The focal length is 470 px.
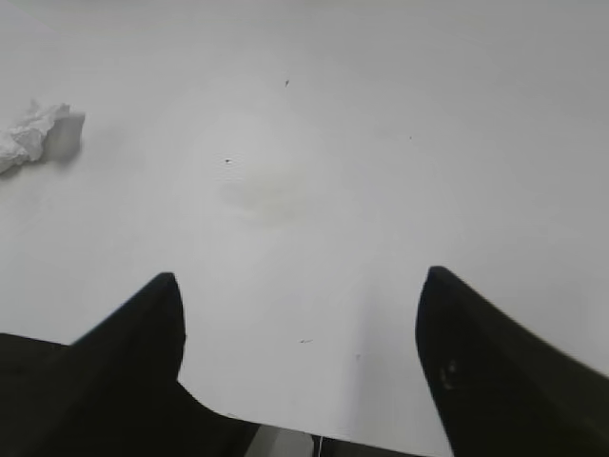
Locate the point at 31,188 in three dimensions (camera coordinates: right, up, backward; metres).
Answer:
(-0.181, 0.015, -0.310)

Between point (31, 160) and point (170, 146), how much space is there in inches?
3.49

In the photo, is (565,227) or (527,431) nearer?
(527,431)

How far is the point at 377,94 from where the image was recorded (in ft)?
0.941

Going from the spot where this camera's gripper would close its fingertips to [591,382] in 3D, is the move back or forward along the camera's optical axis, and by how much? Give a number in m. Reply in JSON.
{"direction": "back", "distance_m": 0.049}

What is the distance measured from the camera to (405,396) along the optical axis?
262mm

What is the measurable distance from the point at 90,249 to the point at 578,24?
1.072ft

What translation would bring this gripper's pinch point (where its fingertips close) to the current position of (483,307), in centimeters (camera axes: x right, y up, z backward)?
(3.8, 0.5, 2.3)

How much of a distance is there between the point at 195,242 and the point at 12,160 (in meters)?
0.130

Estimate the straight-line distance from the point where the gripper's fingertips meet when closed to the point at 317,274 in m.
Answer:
0.157

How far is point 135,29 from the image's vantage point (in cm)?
31.4

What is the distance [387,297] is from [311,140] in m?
0.105

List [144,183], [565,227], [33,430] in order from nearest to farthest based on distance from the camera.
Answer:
[33,430], [565,227], [144,183]

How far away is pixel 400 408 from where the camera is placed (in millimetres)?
262

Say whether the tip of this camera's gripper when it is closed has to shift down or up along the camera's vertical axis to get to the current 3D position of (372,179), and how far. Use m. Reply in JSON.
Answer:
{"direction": "up", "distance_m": 0.045}

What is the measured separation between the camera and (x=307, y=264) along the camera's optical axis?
279 mm

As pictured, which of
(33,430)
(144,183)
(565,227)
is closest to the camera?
(33,430)

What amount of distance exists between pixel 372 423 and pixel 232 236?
13.4 centimetres

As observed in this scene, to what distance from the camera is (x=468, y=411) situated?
0.092 m

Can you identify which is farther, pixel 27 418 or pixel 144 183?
pixel 144 183

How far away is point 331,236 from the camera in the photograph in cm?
27.9

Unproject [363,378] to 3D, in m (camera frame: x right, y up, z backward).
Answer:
(0.033, -0.095, -0.266)

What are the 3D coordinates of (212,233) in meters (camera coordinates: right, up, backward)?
(-0.058, -0.014, -0.289)

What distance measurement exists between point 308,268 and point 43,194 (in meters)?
0.182

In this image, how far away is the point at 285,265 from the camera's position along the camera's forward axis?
28.0cm

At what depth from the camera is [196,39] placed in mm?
307

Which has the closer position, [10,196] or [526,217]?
[526,217]
